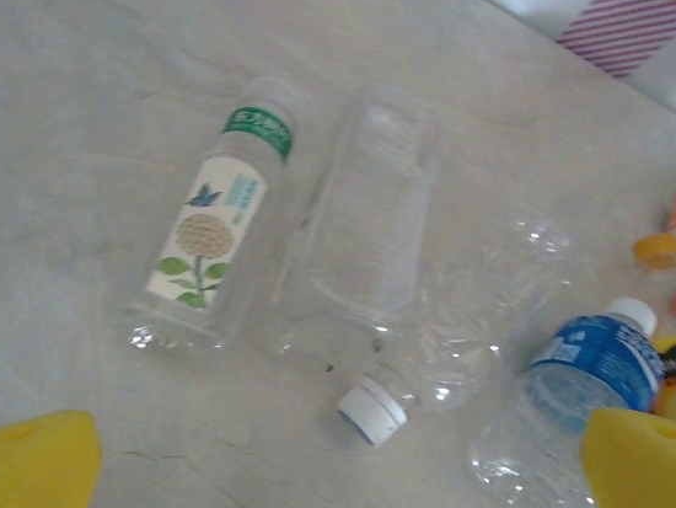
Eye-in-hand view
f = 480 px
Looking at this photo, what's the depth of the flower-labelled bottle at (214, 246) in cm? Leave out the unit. 21.2
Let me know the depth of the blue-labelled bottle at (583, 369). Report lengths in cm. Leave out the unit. 26.1
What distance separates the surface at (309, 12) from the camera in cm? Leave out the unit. 37.7
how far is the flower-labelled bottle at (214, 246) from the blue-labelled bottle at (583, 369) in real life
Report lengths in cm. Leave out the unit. 20.4
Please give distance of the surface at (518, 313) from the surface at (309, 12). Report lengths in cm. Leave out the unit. 27.7
